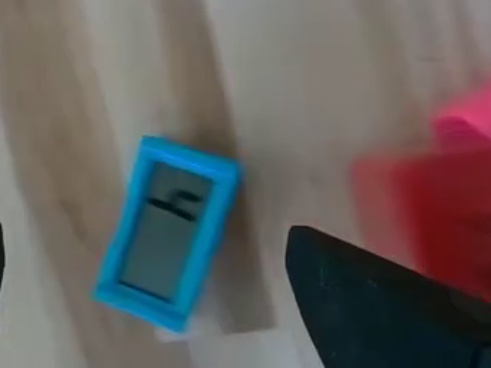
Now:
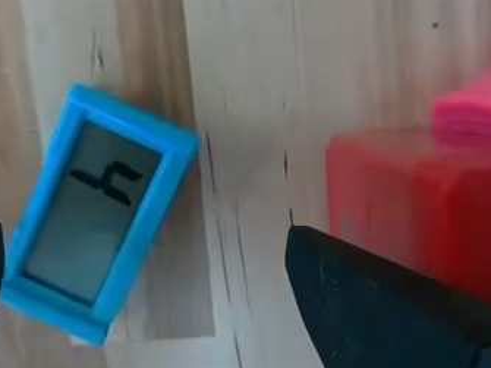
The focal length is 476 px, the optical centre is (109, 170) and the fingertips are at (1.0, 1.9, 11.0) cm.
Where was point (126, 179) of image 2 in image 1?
[189, 202]
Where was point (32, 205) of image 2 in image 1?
[121, 228]
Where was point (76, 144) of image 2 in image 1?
[150, 179]
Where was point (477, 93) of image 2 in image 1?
[456, 107]
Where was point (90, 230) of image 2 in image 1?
[165, 243]
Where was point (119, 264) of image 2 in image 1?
[189, 268]
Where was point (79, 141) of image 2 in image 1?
[152, 177]
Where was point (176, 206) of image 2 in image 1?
[230, 221]
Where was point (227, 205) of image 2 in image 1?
[272, 218]
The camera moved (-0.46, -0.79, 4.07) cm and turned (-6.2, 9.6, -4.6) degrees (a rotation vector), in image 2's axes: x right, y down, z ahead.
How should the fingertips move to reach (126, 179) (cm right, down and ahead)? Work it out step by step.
Same point in image 1: (189, 202)
Lens distortion: small
Without the rotation = (189, 202) rotated by (6.2, -9.6, 4.6) degrees = (108, 153)
Shift in y = 153 - 179 = -26 px
Pixels from centre = 153 - 170 = -17 px
Depth = (focal length * move down - pixels from centre * move ahead) / shift = (476 * (-0.79) - (-17) * 4.07) / (-26) = (-376.04 - (-69.19)) / (-26) = -306.85 / (-26) = 11.8 cm
Right of the camera = (x - centre x) * depth / focal length = (126 - 109) * 11.8 / 476 = 0.4 cm
Down from the camera = (y - centre y) * depth / focal length = (179 - 170) * 11.8 / 476 = 0.2 cm
Offset = (right, down, depth) - fingertips = (0.4, 0.2, 11.8) - (1.0, 1.9, 11.0) = (-0.6, -1.7, 0.8) cm
Between the fingers? maybe
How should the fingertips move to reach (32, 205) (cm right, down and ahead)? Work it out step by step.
Same point in image 1: (121, 228)
Lens distortion: small
Without the rotation = (121, 228) rotated by (6.2, -9.6, 4.6) degrees = (38, 174)
Shift in y = 174 - 205 = -31 px
Pixels from centre = 174 - 170 = 4 px
Depth = (focal length * move down - pixels from centre * move ahead) / shift = (476 * (-0.79) - 4 * 4.07) / (-31) = (-376.04 - 16.28) / (-31) = -392.32 / (-31) = 12.7 cm
Right of the camera = (x - centre x) * depth / focal length = (32 - 109) * 12.7 / 476 = -2.1 cm
Down from the camera = (y - centre y) * depth / focal length = (205 - 170) * 12.7 / 476 = 0.9 cm
Offset = (right, down, depth) - fingertips = (-2.1, 0.9, 12.7) - (1.0, 1.9, 11.0) = (-3.1, -1.0, 1.7) cm
Between the fingers? no
